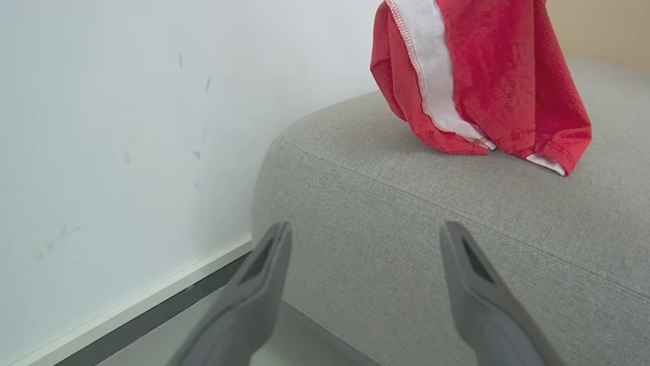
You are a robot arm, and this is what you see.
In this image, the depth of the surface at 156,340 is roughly 55.8 centimetres.
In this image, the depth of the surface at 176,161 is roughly 53.4 centimetres.
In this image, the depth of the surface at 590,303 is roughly 27.2 centimetres.
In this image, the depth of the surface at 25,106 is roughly 39.2 centimetres.
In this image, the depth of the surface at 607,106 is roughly 53.6 centimetres.
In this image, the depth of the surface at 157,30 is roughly 46.5 centimetres.
